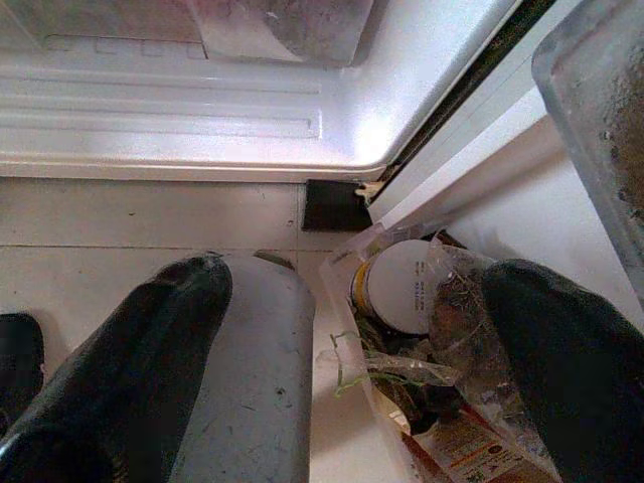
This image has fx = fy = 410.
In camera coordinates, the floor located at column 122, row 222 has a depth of 462 mm.
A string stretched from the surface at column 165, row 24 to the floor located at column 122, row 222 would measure 218 mm.
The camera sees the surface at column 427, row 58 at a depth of 279 mm.
